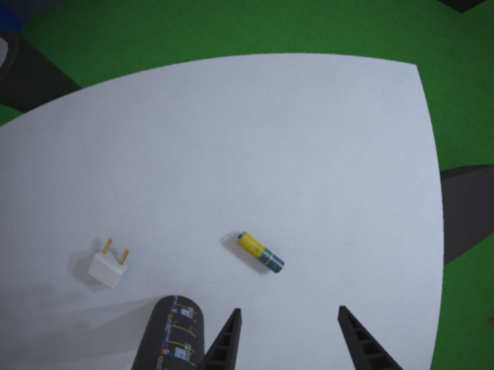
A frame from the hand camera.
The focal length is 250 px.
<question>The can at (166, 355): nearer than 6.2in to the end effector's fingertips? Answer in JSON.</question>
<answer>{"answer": true}</answer>
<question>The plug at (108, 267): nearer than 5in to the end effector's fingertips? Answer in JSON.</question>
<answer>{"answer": false}</answer>
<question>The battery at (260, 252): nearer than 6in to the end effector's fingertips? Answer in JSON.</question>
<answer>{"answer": true}</answer>
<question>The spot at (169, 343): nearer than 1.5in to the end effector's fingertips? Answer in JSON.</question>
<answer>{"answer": false}</answer>
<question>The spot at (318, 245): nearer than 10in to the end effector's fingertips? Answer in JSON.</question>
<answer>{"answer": true}</answer>
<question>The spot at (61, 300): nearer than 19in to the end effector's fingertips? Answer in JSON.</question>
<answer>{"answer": true}</answer>
